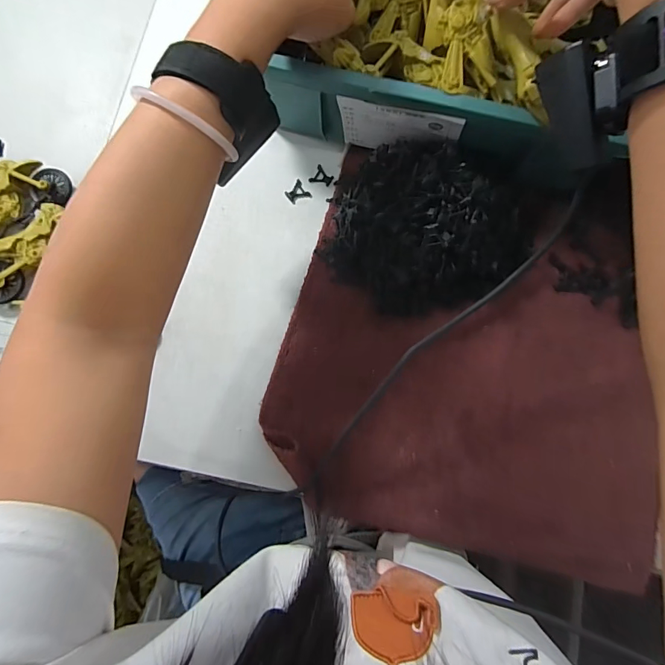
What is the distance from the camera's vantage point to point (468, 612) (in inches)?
8.10

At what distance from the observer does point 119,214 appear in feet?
0.66

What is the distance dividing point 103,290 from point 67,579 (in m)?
0.12

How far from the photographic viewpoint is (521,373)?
36.9cm

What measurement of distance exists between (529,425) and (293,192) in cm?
30.9

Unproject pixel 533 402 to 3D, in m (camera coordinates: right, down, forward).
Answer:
(0.179, 0.061, 0.365)

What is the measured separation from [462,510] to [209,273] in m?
0.31

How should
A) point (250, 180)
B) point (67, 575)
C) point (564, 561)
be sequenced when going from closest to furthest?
point (67, 575) < point (564, 561) < point (250, 180)

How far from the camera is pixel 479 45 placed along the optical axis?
0.30 m

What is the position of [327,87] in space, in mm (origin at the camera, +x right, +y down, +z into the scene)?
(-4, -197, 319)

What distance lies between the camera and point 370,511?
0.34 m

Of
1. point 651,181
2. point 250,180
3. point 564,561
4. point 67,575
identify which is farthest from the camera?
point 250,180

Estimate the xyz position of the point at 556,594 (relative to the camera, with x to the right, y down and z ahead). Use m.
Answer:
(0.277, 0.322, 0.515)

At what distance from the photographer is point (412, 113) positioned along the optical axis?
1.074ft

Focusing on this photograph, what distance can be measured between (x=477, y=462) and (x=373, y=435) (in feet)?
0.30

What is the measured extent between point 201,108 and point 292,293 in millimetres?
188

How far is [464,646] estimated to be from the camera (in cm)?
19.9

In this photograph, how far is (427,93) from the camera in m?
0.31

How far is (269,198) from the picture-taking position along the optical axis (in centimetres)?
39.9

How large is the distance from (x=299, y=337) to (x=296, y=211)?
127mm

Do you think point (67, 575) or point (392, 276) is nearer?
point (67, 575)

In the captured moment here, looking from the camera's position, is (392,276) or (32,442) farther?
(392,276)

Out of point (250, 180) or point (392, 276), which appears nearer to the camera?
point (392, 276)
